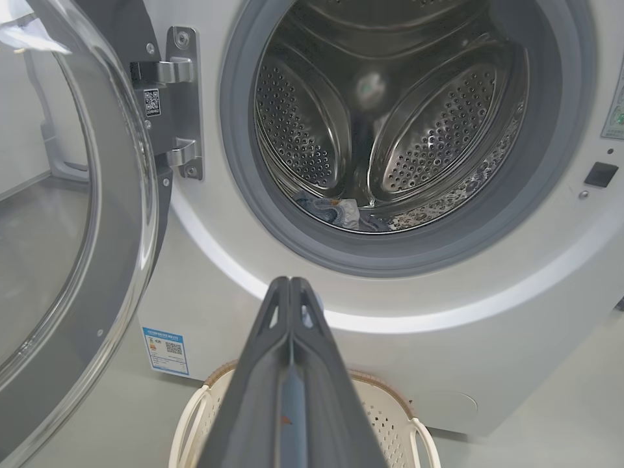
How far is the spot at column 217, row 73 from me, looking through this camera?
approximately 288 mm

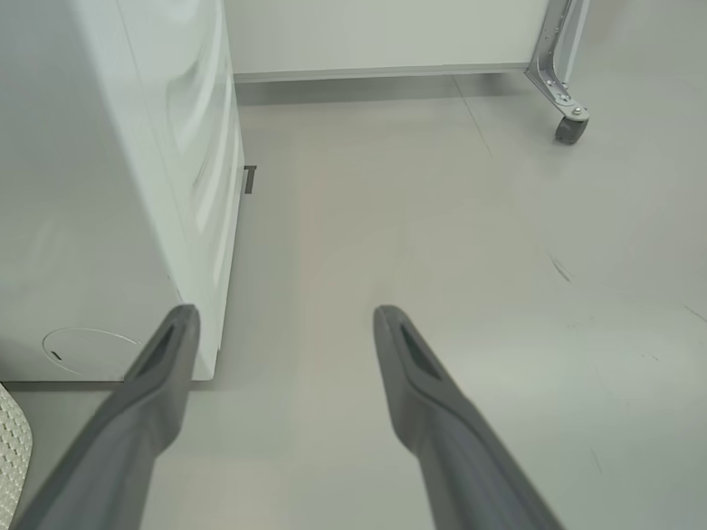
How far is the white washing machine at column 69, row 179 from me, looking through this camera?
approximately 274 mm

